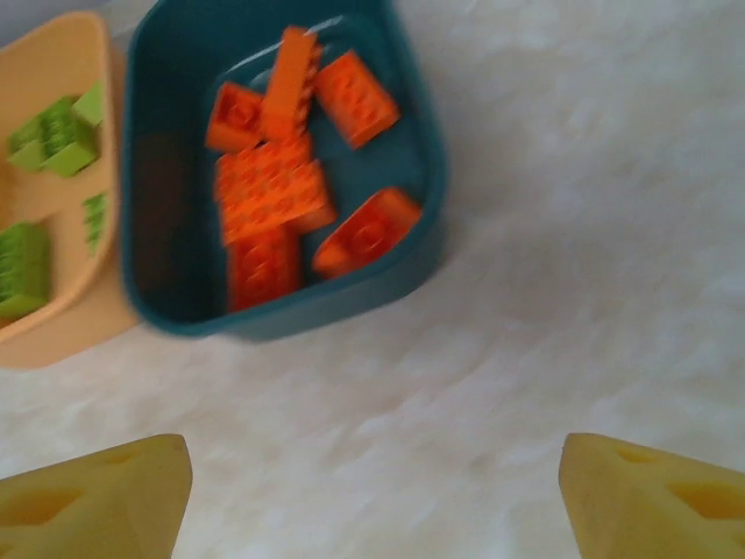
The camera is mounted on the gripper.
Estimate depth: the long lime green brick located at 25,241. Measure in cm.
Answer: approximately 32.2 cm
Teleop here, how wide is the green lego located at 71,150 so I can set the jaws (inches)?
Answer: approximately 1.5 in
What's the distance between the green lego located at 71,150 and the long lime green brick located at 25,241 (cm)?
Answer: approximately 7.5 cm
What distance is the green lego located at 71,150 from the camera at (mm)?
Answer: approximately 341 mm
